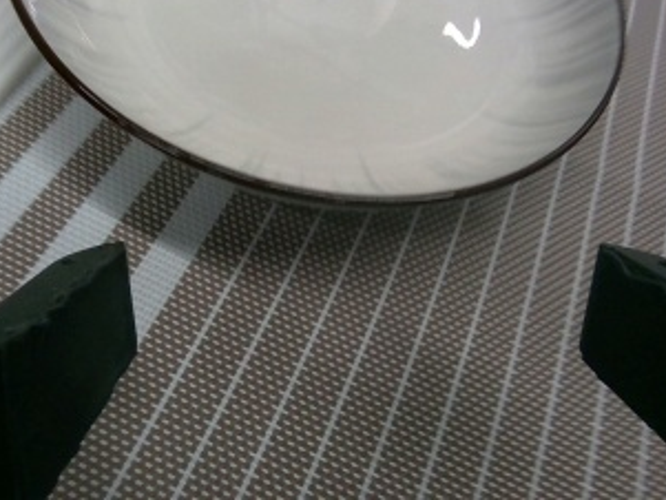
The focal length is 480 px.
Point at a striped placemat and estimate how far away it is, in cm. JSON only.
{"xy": [377, 335], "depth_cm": 12.6}
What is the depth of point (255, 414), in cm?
11.4
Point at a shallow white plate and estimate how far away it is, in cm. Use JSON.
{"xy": [321, 69], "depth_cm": 15.7}
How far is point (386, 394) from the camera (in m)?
0.120
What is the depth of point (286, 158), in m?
0.132
